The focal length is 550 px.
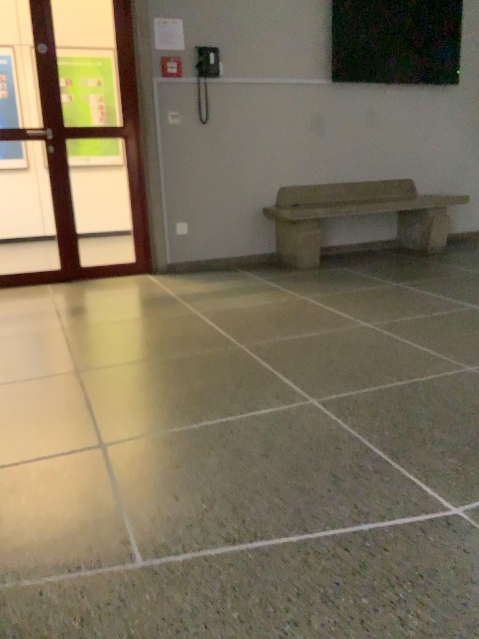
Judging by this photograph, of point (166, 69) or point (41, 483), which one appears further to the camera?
point (166, 69)

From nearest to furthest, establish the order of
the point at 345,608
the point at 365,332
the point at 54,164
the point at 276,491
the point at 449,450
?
1. the point at 345,608
2. the point at 276,491
3. the point at 449,450
4. the point at 365,332
5. the point at 54,164

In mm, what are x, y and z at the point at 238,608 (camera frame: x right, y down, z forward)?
(-3, 541, 1035)

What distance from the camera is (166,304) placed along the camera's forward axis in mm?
3278

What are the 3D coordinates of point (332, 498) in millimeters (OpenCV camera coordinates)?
(228, 439, 1350)

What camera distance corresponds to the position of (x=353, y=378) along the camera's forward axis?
2.08 meters

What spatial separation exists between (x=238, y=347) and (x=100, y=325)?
2.77 feet

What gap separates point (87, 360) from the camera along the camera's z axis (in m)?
2.37

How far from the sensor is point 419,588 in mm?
1067

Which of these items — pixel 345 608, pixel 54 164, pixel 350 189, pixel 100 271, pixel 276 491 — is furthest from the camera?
pixel 350 189

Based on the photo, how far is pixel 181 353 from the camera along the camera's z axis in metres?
2.43

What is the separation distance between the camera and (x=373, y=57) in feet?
14.7

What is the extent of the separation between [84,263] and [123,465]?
300cm

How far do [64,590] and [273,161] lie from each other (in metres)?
3.91

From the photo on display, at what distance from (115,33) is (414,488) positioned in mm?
3734

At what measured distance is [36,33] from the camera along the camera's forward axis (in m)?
3.66

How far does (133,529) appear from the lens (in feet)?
4.13

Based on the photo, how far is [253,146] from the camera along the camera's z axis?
14.4 feet

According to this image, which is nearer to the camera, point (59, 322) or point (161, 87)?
point (59, 322)

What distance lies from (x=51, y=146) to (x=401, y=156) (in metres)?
2.91

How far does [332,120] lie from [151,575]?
4.20 metres

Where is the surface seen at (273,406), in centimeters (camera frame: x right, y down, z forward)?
(12, 30, 187)

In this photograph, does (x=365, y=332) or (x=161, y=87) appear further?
(x=161, y=87)
